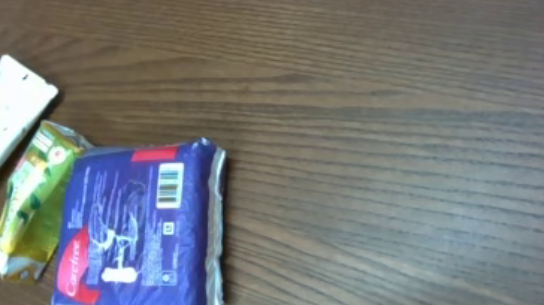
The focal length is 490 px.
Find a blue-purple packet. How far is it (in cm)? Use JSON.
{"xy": [141, 238], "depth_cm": 34.2}
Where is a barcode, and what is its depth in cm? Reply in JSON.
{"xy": [171, 169], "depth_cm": 34.4}
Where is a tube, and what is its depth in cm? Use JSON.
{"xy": [17, 94], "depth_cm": 45.2}
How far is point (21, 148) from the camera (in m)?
0.47
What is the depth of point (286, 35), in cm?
38.8
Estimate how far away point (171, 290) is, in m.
0.33
